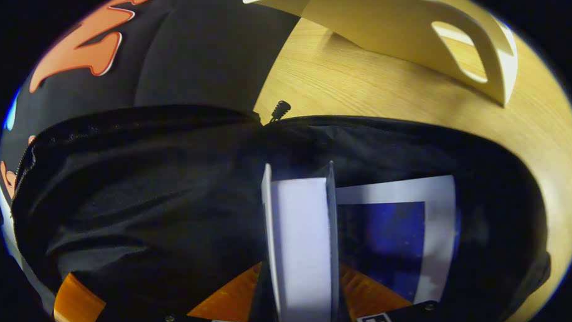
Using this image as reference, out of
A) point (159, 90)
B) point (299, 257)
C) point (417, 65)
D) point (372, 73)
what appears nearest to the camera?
point (299, 257)

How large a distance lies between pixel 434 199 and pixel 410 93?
0.135 m

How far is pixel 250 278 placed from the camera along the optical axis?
0.352 feet

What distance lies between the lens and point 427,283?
0.112 metres

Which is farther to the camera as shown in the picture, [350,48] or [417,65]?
[350,48]

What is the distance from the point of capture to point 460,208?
108mm

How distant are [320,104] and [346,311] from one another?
307mm

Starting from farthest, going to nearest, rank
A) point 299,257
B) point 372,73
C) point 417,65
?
point 372,73 > point 417,65 > point 299,257

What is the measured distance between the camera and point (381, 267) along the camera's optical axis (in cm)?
14.2

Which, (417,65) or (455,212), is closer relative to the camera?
(455,212)

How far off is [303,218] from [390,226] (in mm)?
103

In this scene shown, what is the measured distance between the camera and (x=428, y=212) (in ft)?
0.416

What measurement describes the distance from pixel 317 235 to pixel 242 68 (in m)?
0.470

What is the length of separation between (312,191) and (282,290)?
61 millimetres

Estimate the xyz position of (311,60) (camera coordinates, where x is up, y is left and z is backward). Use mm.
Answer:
(220, -47, -337)

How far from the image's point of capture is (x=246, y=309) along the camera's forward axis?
66 millimetres

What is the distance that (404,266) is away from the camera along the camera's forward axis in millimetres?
128

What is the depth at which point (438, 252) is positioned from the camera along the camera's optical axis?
0.370 feet

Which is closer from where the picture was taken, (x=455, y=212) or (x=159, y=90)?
(x=455, y=212)

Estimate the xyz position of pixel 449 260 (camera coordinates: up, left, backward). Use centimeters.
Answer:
(-8.5, -13.5, -10.3)

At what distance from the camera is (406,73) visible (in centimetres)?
18.2

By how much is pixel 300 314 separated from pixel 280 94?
43.2 centimetres

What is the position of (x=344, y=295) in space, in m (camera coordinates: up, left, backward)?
(-0.076, -0.030, -0.077)
